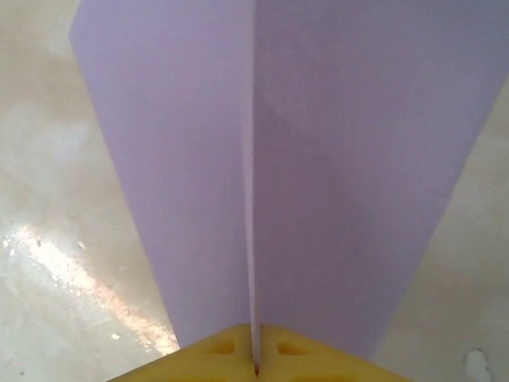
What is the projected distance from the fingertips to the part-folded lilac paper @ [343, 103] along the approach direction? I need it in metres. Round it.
About 0.03 metres.
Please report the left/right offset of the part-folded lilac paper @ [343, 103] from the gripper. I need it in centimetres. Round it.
For the part-folded lilac paper @ [343, 103]: 2 centimetres to the right.
